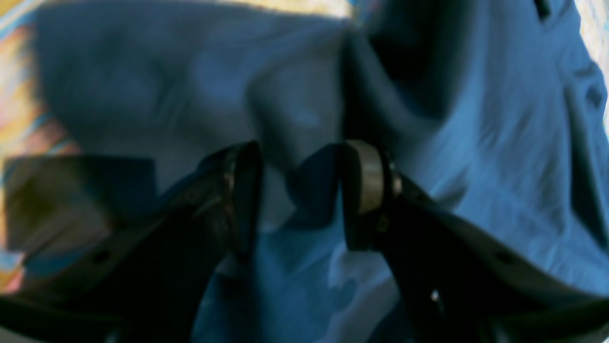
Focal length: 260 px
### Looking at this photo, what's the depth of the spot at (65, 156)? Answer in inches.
3.6 inches.

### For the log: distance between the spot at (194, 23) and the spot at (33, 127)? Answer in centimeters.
7.0 centimeters.

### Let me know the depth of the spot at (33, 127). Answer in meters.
0.088 meters.

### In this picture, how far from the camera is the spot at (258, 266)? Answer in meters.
0.108 meters.

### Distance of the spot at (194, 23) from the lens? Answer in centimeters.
10.8 centimeters.

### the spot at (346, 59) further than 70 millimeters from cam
Yes.

